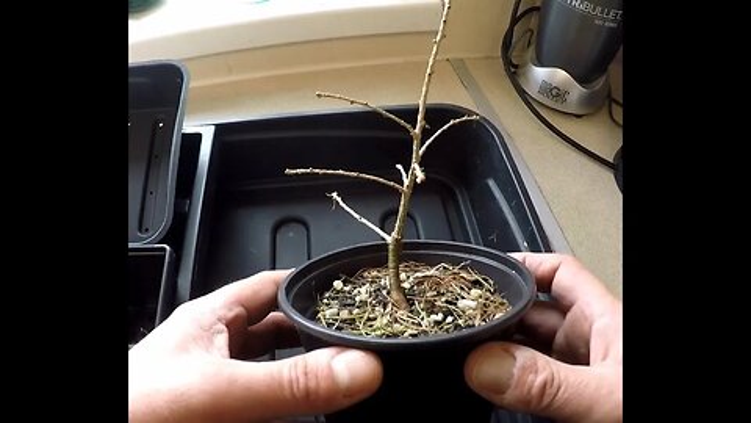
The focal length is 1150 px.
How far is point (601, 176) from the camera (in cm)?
80.8
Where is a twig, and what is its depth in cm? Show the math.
Location: (346, 174)
Endpoints: (287, 169), (402, 188)
Size in pixels = sqrt((402 - 287)**2 + (188 - 169)**2) = 117 px
Real size ~ 6.0 cm
Depth = focal length * real size / size in pixels = 1150 * 6.0 / 117 = 59.0 cm
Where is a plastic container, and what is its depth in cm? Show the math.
Location: (351, 143)
Endpoints: (204, 202), (520, 177)
Size in pixels = sqrt((520 - 204)**2 + (202 - 177)**2) = 317 px
Real size ~ 22.0 cm
Depth = focal length * real size / size in pixels = 1150 * 22.0 / 317 = 79.8 cm
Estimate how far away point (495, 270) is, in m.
0.595
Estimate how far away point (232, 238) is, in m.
0.763
